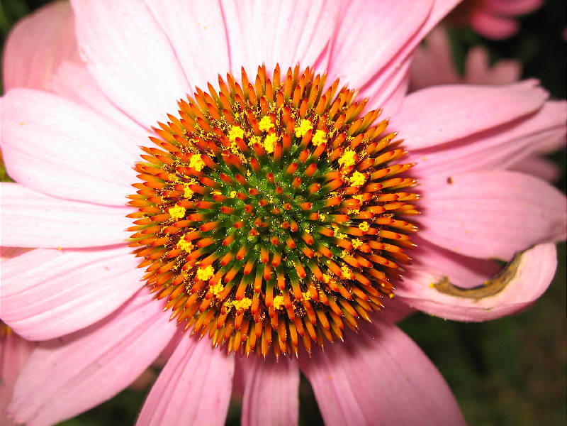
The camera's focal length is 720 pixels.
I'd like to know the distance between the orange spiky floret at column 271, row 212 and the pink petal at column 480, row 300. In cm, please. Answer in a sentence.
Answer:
The direct distance between the orange spiky floret at column 271, row 212 and the pink petal at column 480, row 300 works out to 2.9 cm.
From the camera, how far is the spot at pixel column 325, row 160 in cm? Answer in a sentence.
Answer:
The photo places the spot at pixel column 325, row 160 at a depth of 9.0 cm.
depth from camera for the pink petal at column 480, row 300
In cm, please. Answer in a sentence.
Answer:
The depth of the pink petal at column 480, row 300 is 9.1 cm.
